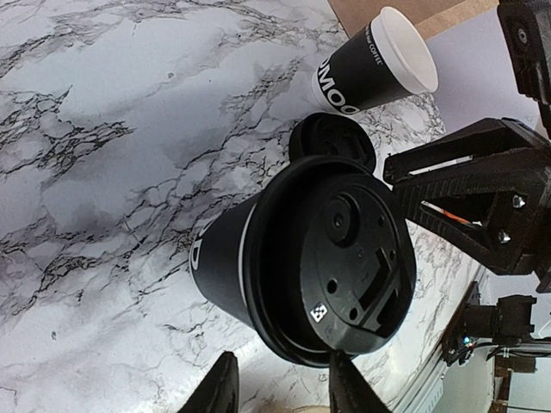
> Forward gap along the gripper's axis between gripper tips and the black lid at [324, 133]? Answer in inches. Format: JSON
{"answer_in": 7.5}
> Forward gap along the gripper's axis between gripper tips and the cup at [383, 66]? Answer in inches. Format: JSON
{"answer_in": 7.1}
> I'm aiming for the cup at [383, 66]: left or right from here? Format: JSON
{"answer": "right"}
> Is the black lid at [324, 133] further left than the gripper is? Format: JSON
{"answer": false}
